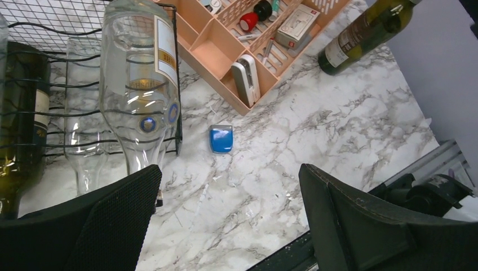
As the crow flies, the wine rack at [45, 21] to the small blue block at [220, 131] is 37 centimetres.
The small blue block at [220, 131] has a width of 4 centimetres.
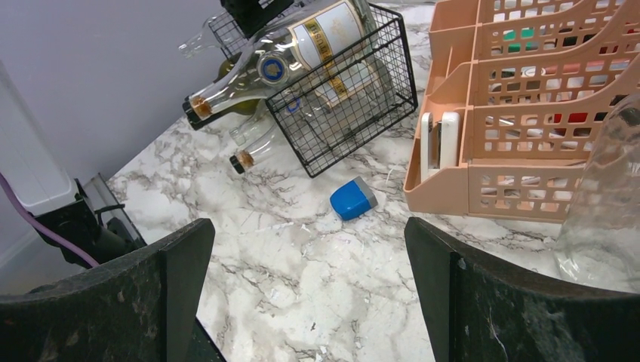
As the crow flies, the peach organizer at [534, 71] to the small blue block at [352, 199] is 27 centimetres.
